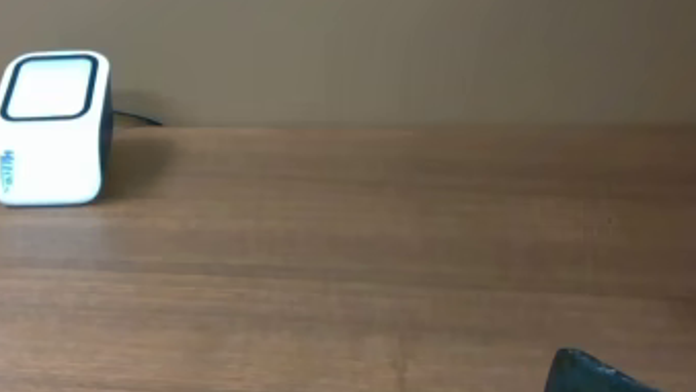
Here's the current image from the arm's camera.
- If you stretched a string from pixel (565, 321) straight to pixel (411, 93), how long would it be (cm)?
= 27.8
- Is pixel (185, 25) out past 30 cm from the camera? (yes/no)
= Yes.
- Is pixel (565, 321) or is pixel (337, 113) the farther one from the camera?
= pixel (337, 113)
- Does the camera see pixel (83, 175) from a shorter distance than pixel (604, 181)? (yes/no)
= Yes.
- is the camera less than 30 cm away from pixel (555, 247)
(yes/no)
= No.
